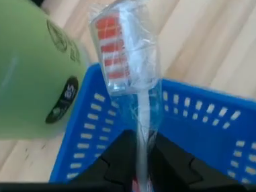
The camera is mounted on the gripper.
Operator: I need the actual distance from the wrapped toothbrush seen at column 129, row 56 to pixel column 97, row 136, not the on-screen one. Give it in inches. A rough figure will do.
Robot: That's roughly 3 inches.
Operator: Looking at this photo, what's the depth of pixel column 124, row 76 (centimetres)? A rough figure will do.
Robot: Maybe 9 centimetres.
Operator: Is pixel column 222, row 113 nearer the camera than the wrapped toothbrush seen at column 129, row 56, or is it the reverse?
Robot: That would be the wrapped toothbrush seen at column 129, row 56.
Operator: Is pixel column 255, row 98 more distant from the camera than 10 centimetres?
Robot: yes
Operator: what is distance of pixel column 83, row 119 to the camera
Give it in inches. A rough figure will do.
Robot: Estimated at 5 inches.
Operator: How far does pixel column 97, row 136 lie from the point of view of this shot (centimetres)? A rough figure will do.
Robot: 16 centimetres from the camera.
